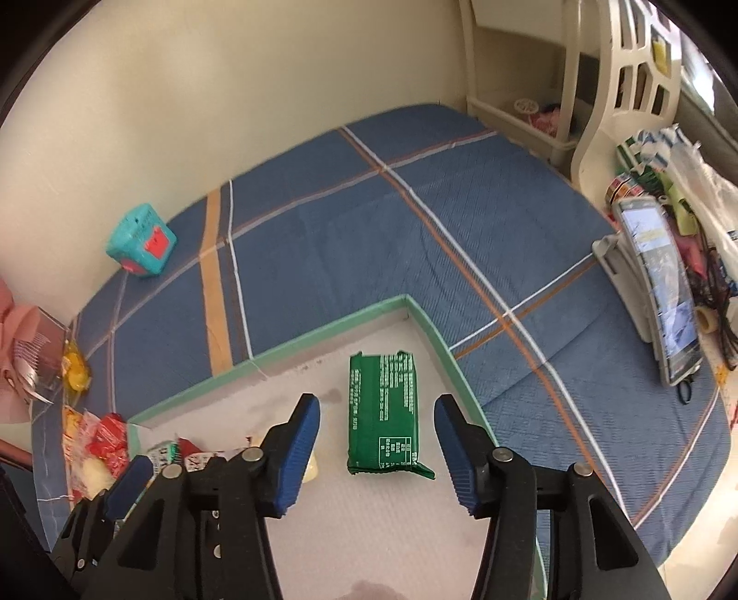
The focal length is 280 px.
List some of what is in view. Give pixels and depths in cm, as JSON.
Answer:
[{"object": "dark green packet", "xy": [382, 413], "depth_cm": 15.9}]

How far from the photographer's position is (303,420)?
0.315ft

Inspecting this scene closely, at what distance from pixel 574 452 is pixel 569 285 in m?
0.136

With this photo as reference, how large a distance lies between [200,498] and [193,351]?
0.222 m

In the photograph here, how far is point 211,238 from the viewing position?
1.006ft

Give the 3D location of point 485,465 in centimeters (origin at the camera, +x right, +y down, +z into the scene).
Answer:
(3.3, 4.1, 7.1)

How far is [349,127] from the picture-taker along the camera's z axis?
0.375m

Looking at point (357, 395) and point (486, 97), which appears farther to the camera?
point (486, 97)

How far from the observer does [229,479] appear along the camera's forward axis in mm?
63

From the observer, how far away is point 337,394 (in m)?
0.197

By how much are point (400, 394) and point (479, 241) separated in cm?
15.7

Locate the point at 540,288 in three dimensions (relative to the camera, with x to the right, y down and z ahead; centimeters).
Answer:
(13.8, -3.0, 20.3)

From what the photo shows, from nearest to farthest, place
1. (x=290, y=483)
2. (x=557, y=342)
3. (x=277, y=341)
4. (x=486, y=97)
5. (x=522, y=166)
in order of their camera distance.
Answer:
(x=290, y=483) < (x=557, y=342) < (x=277, y=341) < (x=522, y=166) < (x=486, y=97)

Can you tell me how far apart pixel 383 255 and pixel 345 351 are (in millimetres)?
92

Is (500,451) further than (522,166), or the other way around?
(522,166)

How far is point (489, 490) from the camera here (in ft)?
0.211

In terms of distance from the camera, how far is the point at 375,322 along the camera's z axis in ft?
0.661

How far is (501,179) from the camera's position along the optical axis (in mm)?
266
